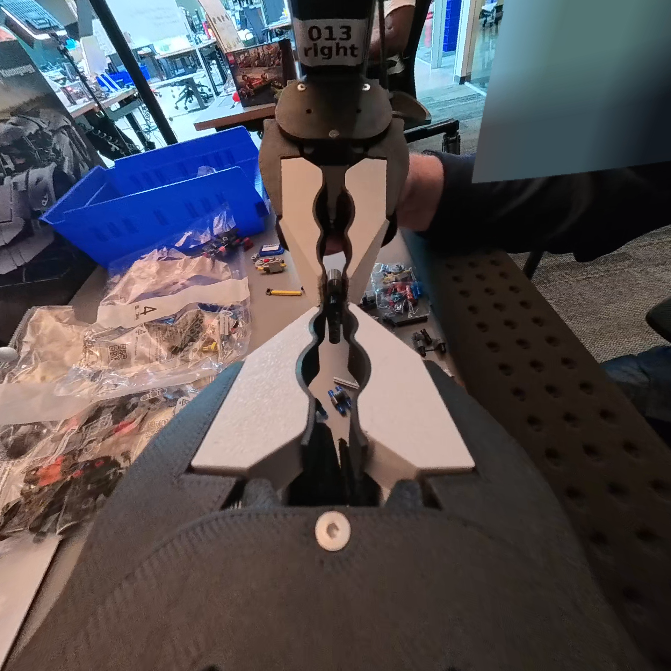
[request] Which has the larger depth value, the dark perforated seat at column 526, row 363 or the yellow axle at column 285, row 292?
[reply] the yellow axle
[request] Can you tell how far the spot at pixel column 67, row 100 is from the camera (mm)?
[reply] 2092 millimetres
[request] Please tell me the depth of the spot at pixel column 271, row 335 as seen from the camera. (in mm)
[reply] 310 millimetres
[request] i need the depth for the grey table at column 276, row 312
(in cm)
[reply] 33.4 centimetres
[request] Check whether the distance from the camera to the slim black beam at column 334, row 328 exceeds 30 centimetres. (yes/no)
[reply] no
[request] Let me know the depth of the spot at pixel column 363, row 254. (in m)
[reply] 0.155 metres
